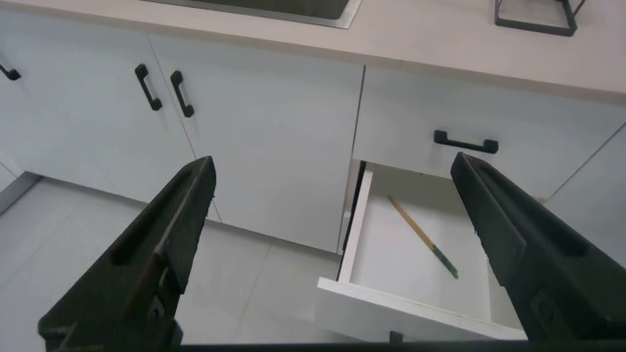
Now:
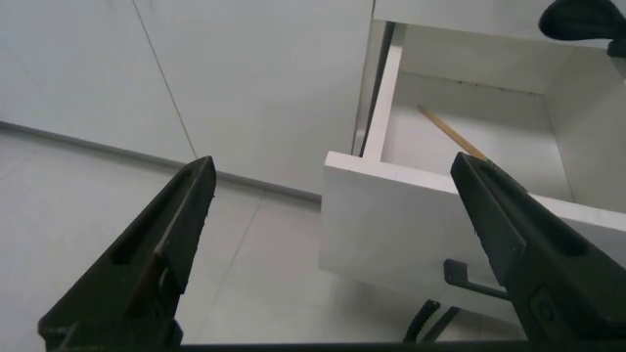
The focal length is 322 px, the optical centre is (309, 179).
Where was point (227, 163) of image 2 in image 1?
[245, 223]
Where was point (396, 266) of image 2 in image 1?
[363, 330]
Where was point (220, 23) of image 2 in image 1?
[248, 148]
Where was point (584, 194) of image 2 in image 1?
[493, 274]
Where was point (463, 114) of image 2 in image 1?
[421, 204]
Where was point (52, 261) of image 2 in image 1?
hidden
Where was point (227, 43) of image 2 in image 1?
[252, 159]
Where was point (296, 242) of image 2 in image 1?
[299, 281]
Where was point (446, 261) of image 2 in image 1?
[391, 332]
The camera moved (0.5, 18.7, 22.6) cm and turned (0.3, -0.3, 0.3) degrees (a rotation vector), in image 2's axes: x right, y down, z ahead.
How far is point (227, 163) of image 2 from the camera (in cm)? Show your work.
In image 1: (245, 223)
Lens distortion: small
Without the rotation = (245, 223) rotated by (-0.3, 0.3, -0.3) degrees = (247, 225)
Shift in y = 225 − 163 = 62 px
Pixels from centre = 225 − 179 = 46 px
Depth = (focal length × move down − pixels from centre × move ahead) / shift = (322 × 18.7 − 46 × 22.6) / 62 = (6021.4 − 1039.6) / 62 = 4981.8 / 62 = 80.4 cm
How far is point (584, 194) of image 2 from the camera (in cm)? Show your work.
In image 1: (493, 274)
Lens distortion: too large to triangulate
Depth ≈ 44.8 cm
